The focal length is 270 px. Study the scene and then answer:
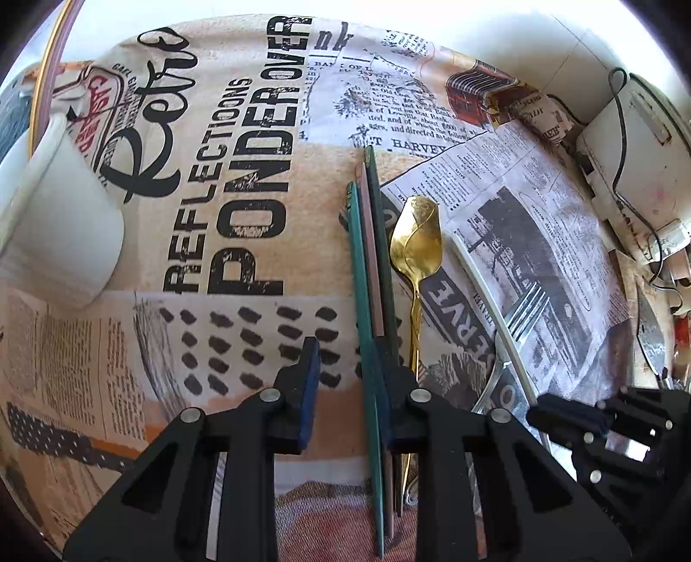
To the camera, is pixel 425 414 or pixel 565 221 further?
pixel 565 221

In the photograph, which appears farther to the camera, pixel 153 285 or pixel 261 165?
pixel 261 165

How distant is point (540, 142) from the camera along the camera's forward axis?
0.251 meters

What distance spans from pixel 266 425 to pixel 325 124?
0.195 m

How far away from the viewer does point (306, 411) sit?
78mm

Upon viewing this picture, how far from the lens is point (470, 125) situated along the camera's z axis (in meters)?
0.216

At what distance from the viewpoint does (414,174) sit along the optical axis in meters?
0.175

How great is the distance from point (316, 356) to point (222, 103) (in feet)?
0.695

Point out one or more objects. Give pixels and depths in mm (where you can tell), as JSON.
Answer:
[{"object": "cup", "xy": [56, 234]}, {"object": "printed tablecloth", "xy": [242, 311], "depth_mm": 126}, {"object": "gold spoon", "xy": [416, 242], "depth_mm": 148}, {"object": "fork", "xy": [521, 309], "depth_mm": 154}]

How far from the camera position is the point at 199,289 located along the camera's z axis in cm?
12.5

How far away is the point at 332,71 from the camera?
0.683 feet

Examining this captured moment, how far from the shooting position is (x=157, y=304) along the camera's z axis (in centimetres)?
11.8

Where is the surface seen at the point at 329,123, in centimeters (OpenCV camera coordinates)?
(-1.3, -11.8, 17.9)

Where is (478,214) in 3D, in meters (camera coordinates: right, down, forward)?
(0.096, -0.047, 0.172)

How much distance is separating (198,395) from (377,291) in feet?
0.355

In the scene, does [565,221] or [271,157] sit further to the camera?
[565,221]

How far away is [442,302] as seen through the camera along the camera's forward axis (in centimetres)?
14.6

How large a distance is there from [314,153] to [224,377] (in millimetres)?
148
